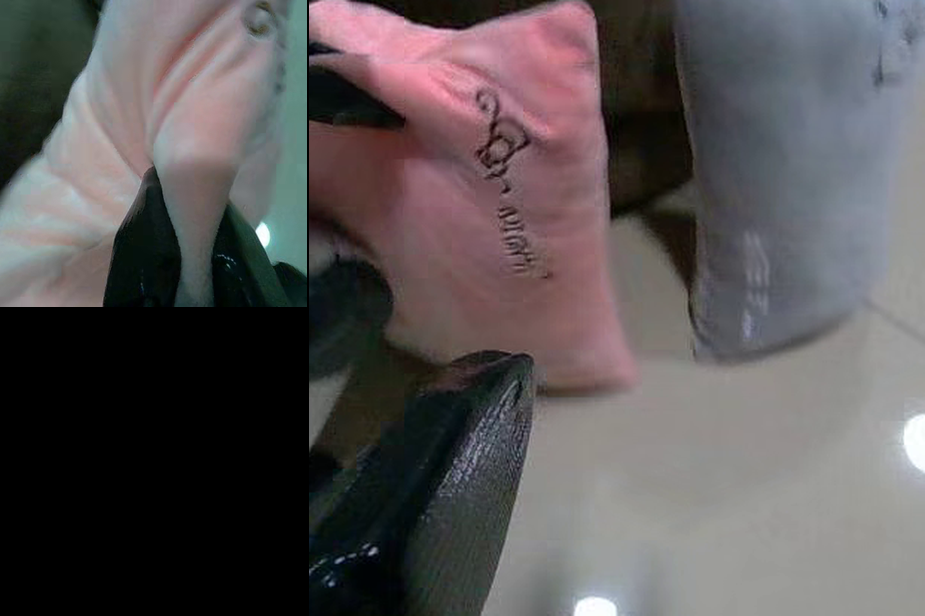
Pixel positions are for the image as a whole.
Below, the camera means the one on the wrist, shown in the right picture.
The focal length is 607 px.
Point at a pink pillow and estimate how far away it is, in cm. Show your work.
Position in the image: (465, 179)
Edges: (313, 211), (607, 178)
Size in pixels = √((607 - 313)² + (211 - 178)²) = 296 px
Real size ≈ 19.0 cm
Depth = focal length · real size / size in pixels = 607 · 19.0 / 296 = 39.0 cm
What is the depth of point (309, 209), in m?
0.390
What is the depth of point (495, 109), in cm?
34.9
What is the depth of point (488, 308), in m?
0.477
